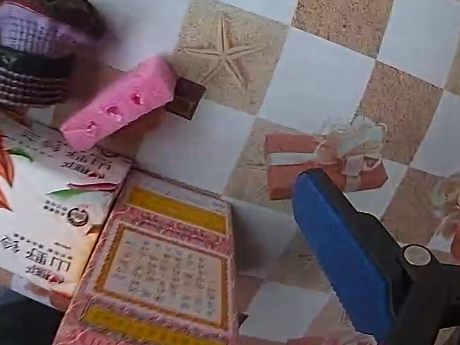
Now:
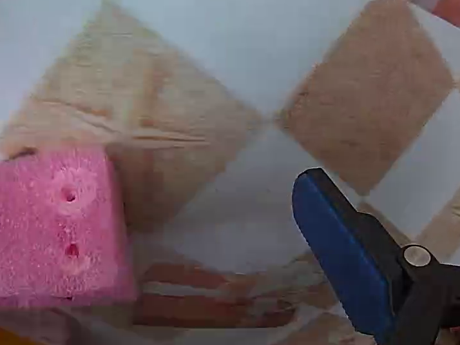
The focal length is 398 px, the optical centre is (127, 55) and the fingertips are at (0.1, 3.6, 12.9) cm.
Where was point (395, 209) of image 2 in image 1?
[408, 64]
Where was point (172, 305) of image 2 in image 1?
[290, 173]
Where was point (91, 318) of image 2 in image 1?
[244, 200]
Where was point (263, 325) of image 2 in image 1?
[364, 185]
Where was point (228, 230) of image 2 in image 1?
[300, 99]
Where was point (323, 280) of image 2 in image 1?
[387, 133]
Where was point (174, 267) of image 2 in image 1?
[280, 137]
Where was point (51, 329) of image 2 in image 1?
[219, 206]
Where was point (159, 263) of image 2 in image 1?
[270, 135]
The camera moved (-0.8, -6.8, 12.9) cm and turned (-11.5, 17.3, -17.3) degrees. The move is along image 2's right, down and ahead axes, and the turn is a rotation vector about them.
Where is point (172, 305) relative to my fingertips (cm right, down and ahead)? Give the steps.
Match in image 1: (290, 173)
Lens distortion: too large to triangulate
Depth by eye ≈ 15.7 cm
Right of the camera ≈ 2.1 cm
Down from the camera ≈ 11.5 cm
From the fingertips = (right, down, depth) − fingertips = (2.1, 11.5, 15.7) − (0.1, 3.6, 12.9) = (2.0, 7.9, 2.8) cm
Between the fingers? no
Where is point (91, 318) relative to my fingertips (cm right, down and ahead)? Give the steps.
Match in image 1: (244, 200)
Lens distortion: too large to triangulate
Depth by eye ≈ 15.9 cm
Right of the camera ≈ -1.7 cm
Down from the camera ≈ 12.5 cm
From the fingertips = (right, down, depth) − fingertips = (-1.7, 12.5, 15.9) − (0.1, 3.6, 12.9) = (-1.8, 8.9, 3.0) cm
Between the fingers? no
